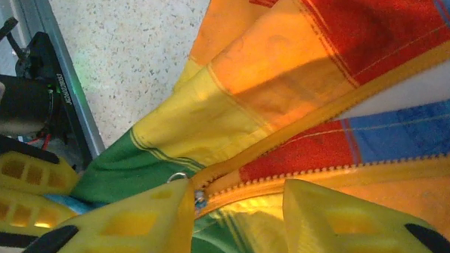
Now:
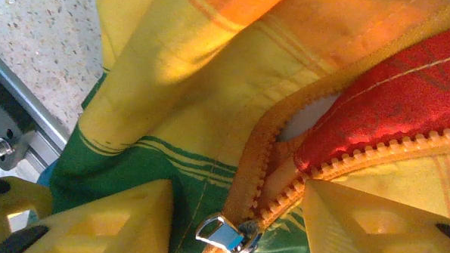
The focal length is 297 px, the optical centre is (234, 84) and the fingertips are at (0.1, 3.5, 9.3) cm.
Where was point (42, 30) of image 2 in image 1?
[130, 102]
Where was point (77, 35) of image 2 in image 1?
[150, 107]
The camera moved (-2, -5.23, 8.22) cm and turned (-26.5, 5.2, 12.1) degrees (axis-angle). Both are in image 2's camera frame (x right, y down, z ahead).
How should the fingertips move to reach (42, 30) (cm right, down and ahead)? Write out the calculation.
Same point in image 1: (130, 102)
Lens distortion: small
Without the rotation = (130, 102) rotated by (26.5, -5.2, -12.1) degrees = (82, -15)
Shift in y = -15 - 30 = -45 px
Pixels from centre = -15 - 84 = -99 px
Depth = (focal length × move down - pixels from centre × move ahead) / shift = (297 × (-5.23) - (-99) × 8.22) / (-45) = (-1553.31 - (-813.78)) / (-45) = -739.53 / (-45) = 16.4 cm
Right of the camera = (x - centre x) × depth / focal length = (42 - 234) × 16.4 / 297 = -10.6 cm
Down from the camera = (y - centre y) × depth / focal length = (30 - 84) × 16.4 / 297 = -3.0 cm
From the fingertips = (right, down, depth) - fingertips = (-10.6, -3.0, 16.4) - (0.1, 3.5, 9.3) = (-10.7, -6.5, 7.1) cm
Would the fingertips close on that exact spot? no
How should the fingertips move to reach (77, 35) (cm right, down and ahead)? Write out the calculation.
Same point in image 1: (150, 107)
Lens distortion: small
Without the rotation = (150, 107) rotated by (26.5, -5.2, -12.1) degrees = (106, -14)
Shift in y = -14 - 35 = -49 px
Pixels from centre = -14 - 84 = -98 px
Depth = (focal length × move down - pixels from centre × move ahead) / shift = (297 × (-5.23) - (-98) × 8.22) / (-49) = (-1553.31 - (-805.56)) / (-49) = -747.75 / (-49) = 15.3 cm
Right of the camera = (x - centre x) × depth / focal length = (77 - 234) × 15.3 / 297 = -8.1 cm
Down from the camera = (y - centre y) × depth / focal length = (35 - 84) × 15.3 / 297 = -2.5 cm
From the fingertips = (right, down, depth) - fingertips = (-8.1, -2.5, 15.3) - (0.1, 3.5, 9.3) = (-8.2, -6.0, 6.0) cm
Would the fingertips close on that exact spot? no
